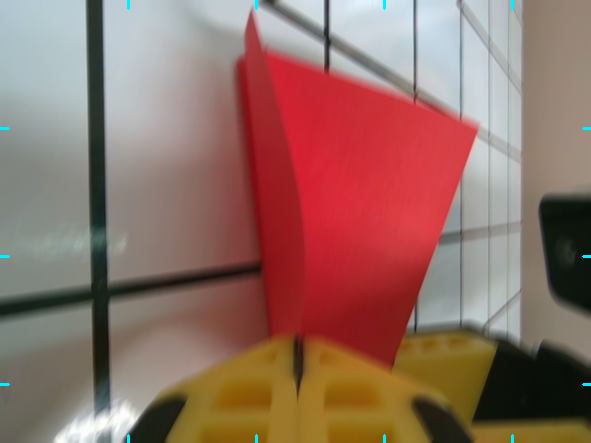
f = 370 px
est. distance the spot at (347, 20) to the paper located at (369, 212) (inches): 4
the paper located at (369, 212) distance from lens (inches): 5
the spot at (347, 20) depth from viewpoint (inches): 7
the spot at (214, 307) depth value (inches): 5
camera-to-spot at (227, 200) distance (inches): 5
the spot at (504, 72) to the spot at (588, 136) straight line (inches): 8
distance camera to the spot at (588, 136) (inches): 21
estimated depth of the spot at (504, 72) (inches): 18
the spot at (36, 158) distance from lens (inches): 3
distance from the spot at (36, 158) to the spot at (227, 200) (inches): 2
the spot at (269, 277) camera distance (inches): 5
